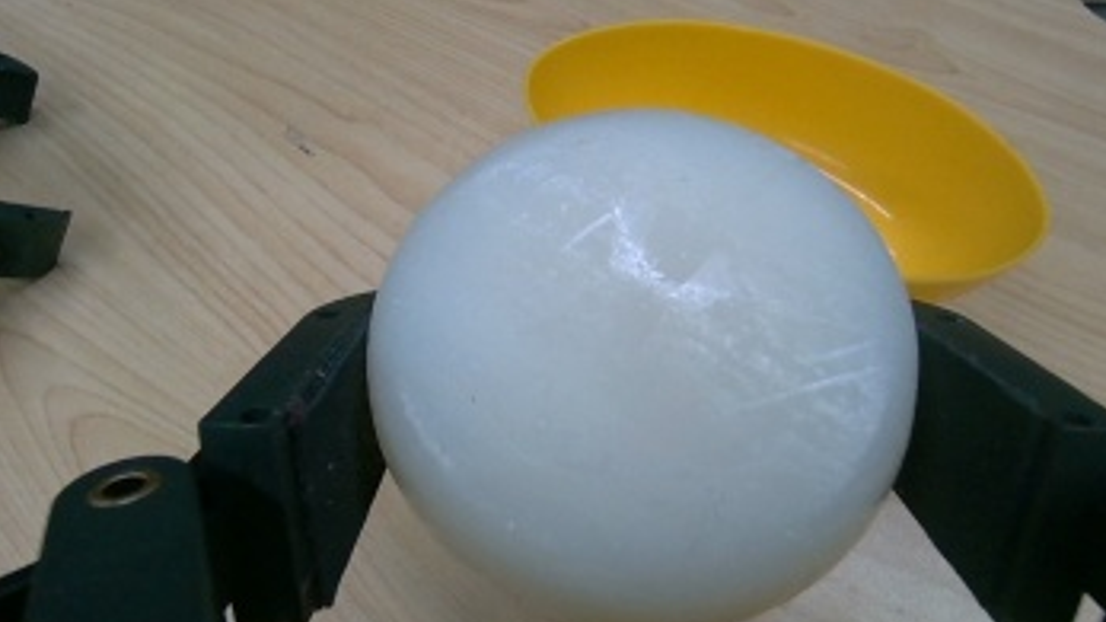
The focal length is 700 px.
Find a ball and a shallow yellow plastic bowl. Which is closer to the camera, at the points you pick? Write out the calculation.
Ball: pixel (642, 339), depth ≈ 7.1 cm
Shallow yellow plastic bowl: pixel (938, 180), depth ≈ 17.5 cm
Depths: 7.1 < 17.5
Closer: ball
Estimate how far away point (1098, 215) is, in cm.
22.3
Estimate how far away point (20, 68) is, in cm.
24.6
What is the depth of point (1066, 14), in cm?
28.2
